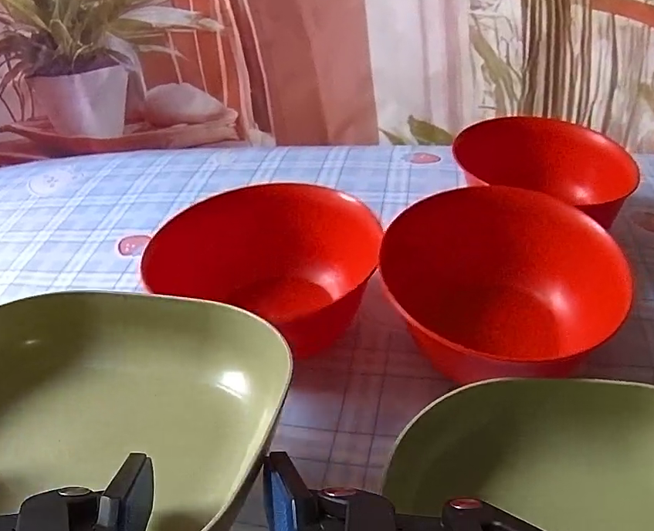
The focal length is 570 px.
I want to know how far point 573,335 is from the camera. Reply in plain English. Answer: That's 0.261 meters.
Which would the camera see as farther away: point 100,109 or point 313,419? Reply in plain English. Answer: That's point 100,109.
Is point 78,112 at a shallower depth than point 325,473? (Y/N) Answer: N.
